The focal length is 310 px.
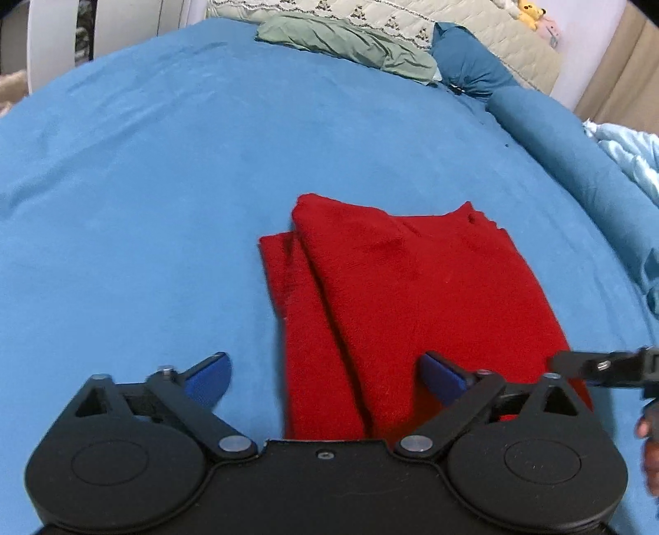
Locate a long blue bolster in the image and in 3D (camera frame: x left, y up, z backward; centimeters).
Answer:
(577,148), at (-65.4, 36.7, -55.2)

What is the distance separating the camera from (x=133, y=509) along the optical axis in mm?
34

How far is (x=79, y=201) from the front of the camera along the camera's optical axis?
15.4 centimetres

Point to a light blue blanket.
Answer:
(634, 152)

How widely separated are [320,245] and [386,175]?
16.4 centimetres

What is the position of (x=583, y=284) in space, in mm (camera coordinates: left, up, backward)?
(-348, 3, -316)

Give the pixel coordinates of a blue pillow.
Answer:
(466, 62)

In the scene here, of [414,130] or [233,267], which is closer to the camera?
[233,267]

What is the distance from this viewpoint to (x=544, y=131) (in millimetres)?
642

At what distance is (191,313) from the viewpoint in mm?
140

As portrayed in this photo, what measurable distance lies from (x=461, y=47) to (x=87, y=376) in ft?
4.912

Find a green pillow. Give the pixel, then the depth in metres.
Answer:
[350, 41], 0.740 metres

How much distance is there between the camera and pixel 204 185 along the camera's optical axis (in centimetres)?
20.1

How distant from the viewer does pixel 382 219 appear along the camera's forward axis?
0.197m

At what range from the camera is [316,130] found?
315 millimetres

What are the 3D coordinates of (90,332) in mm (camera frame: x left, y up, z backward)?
(118, -23, -113)

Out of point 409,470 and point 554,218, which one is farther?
point 554,218

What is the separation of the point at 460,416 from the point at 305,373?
0.246 ft

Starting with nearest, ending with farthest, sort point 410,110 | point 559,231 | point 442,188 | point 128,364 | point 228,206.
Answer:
point 128,364, point 228,206, point 442,188, point 559,231, point 410,110

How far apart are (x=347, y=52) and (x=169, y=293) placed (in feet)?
3.182

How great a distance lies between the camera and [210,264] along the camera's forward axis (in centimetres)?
16.2

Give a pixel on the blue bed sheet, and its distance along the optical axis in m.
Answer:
(144,185), 0.183 m

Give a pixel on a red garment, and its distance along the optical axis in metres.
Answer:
(404, 296), 0.161 metres
